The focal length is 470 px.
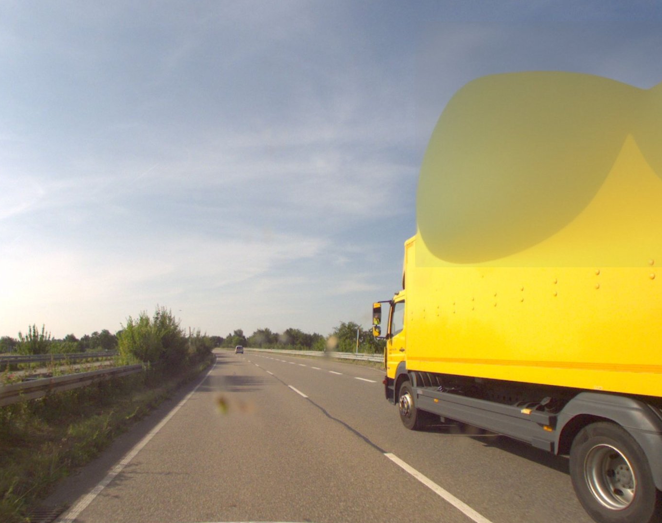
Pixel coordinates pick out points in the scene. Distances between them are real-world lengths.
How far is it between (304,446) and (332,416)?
3.07 m

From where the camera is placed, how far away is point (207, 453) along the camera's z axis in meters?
6.10

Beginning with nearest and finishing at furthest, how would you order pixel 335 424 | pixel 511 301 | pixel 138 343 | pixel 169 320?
pixel 511 301
pixel 335 424
pixel 138 343
pixel 169 320

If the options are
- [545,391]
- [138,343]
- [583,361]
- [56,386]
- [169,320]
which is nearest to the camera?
[583,361]

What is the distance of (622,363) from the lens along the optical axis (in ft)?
13.3

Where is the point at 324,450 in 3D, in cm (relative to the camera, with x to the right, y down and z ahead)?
(-9, 266, 646)

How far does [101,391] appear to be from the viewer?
10322mm

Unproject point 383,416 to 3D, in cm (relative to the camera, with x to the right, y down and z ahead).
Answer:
(108, 324, 992)

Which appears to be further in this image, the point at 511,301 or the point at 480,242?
the point at 480,242

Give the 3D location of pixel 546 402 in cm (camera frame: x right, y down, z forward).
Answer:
(259, 176, 624)

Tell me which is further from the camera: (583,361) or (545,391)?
(545,391)

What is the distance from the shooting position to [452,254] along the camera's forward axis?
6.99 meters

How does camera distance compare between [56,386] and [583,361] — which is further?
[56,386]

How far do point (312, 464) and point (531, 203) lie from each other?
3719 mm

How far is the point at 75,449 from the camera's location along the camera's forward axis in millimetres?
5187

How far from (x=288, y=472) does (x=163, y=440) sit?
2.78 meters

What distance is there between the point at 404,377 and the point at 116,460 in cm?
541

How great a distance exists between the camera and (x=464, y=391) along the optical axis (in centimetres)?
718

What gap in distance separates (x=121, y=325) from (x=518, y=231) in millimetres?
15131

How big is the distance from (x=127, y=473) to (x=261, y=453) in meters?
1.91

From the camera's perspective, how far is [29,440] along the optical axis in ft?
19.1

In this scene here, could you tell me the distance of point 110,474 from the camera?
4907mm

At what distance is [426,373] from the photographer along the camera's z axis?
7922 millimetres
